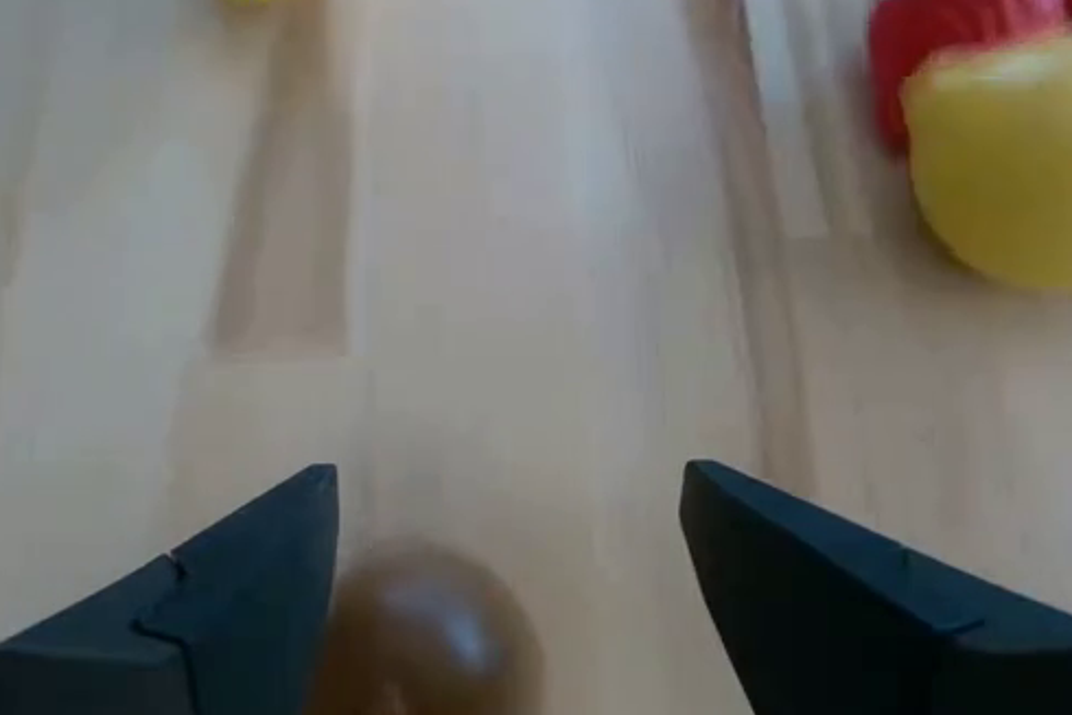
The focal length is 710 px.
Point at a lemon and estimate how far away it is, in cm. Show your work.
Position in the image: (1022, 112)
Edges: (1022, 44), (1022, 285)
Apparent span = 285 - 44 = 241 px
Physical span ≈ 4.2 cm
Distance = focal length * physical span / apparent span = 710 * 4.2 / 241 = 12.4 cm
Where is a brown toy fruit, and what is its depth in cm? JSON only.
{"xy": [425, 694], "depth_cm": 13.3}
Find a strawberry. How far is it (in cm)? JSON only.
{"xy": [974, 12], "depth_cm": 13.3}
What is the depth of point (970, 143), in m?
0.121
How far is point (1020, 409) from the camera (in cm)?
13.8
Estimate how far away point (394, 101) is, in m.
0.171
